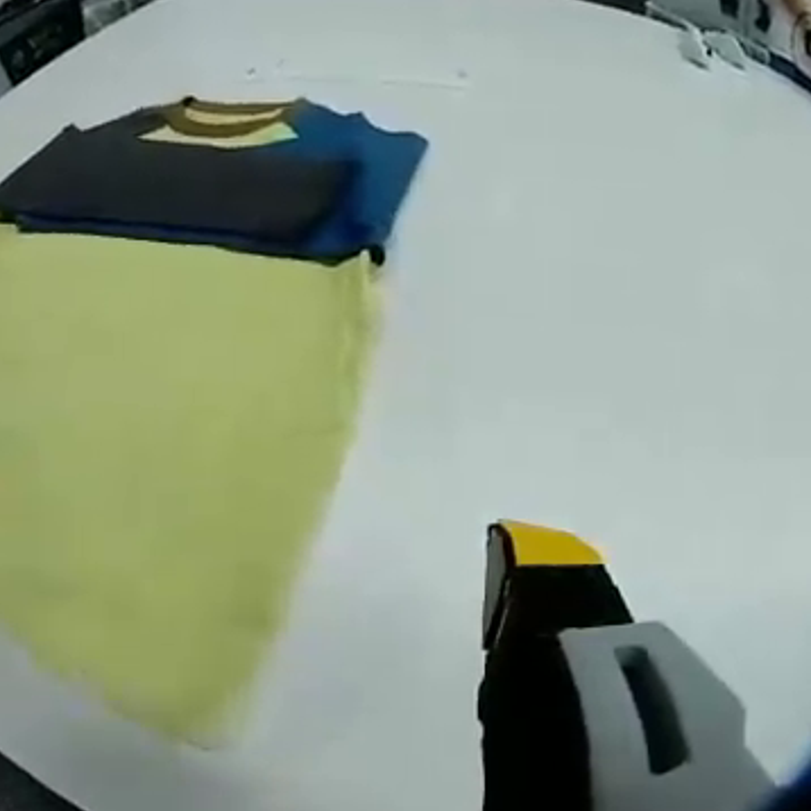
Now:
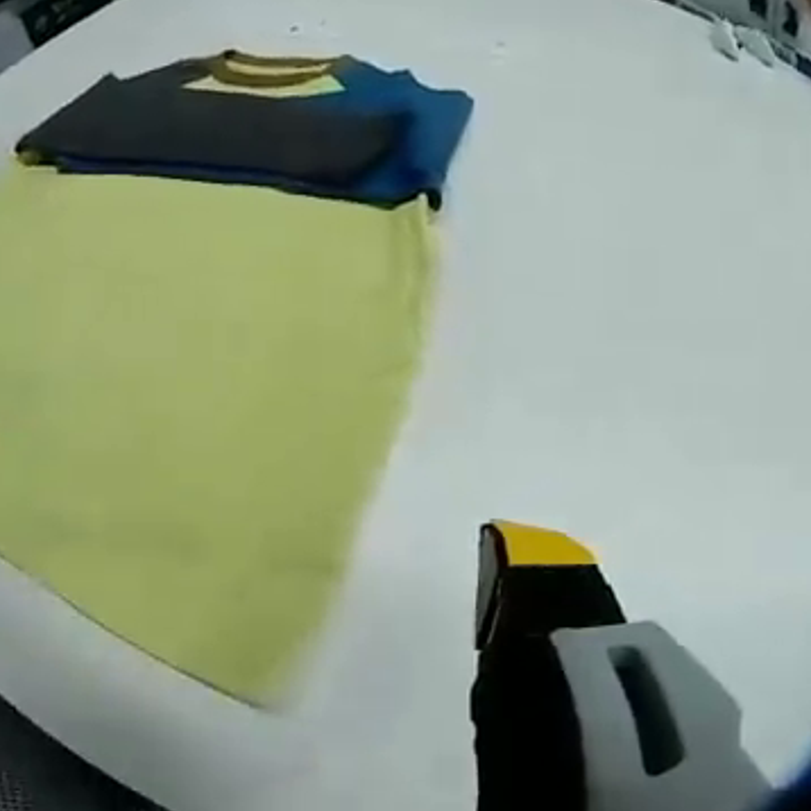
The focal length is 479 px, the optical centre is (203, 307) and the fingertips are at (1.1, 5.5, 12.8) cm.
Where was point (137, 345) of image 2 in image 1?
[89, 409]
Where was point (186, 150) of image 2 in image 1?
[139, 208]
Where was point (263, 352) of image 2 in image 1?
[205, 416]
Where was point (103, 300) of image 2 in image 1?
[58, 364]
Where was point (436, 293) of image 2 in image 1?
[373, 352]
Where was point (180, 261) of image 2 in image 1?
[129, 325]
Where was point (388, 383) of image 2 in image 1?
[324, 444]
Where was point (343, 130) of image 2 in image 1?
[291, 183]
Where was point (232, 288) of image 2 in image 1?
[177, 352]
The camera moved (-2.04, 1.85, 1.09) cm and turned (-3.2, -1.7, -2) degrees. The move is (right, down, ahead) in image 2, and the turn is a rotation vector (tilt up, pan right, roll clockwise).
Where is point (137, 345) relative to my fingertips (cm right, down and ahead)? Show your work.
Match in image 1: (89, 409)
Lens distortion: too large to triangulate
Depth by eye: about 22.7 cm
Right of the camera = (x - centre x) * depth / focal length = (137 - 203) * 22.7 / 479 = -3.1 cm
Down from the camera = (y - centre y) * depth / focal length = (345 - 307) * 22.7 / 479 = 1.8 cm
Offset = (right, down, depth) - fingertips = (-3.1, 1.8, 22.7) - (1.1, 5.5, 12.8) = (-4.2, -3.7, 9.9) cm
Between the fingers? no
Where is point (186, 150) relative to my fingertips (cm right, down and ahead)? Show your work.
Match in image 1: (139, 208)
Lens distortion: small
Corrected for the turn = (139, 208) rotated by (3.2, 1.7, 2) degrees = (157, 178)
Shift in x = 157 - 186 = -29 px
Pixels from centre = 157 - 203 = -46 px
Depth = (focal length * move right - pixels from centre * move ahead) / shift = (479 * (-2.04) - (-46) * 1.09) / (-29) = (-977.16 - (-50.14)) / (-29) = -927.02 / (-29) = 32.0 cm
Right of the camera: about -1.1 cm
Down from the camera: about -10.9 cm
Offset = (right, down, depth) - fingertips = (-1.1, -10.9, 32.0) - (1.1, 5.5, 12.8) = (-2.2, -16.4, 19.2) cm
Between the fingers? no
